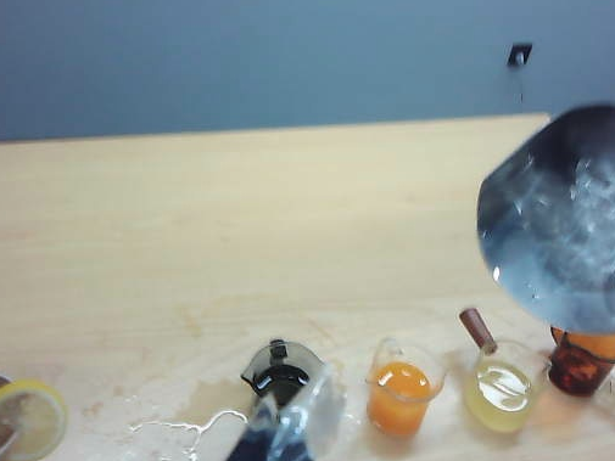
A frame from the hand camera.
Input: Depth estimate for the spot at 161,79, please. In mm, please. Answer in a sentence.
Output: Relative to the camera, the spot at 161,79 sits at a depth of 1792 millimetres.
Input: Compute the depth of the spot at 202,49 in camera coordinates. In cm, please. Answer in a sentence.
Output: From the lens, the spot at 202,49 is about 176.3 centimetres away.
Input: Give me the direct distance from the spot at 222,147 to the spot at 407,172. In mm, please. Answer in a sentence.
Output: The vector from the spot at 222,147 to the spot at 407,172 has a length of 267 millimetres.
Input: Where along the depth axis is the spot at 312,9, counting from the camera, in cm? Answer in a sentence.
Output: Seen from the camera, the spot at 312,9 lies at a depth of 178.3 centimetres.
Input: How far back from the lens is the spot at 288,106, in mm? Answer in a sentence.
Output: The spot at 288,106 is at a depth of 1993 millimetres.
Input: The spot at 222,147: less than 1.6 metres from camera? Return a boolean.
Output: True
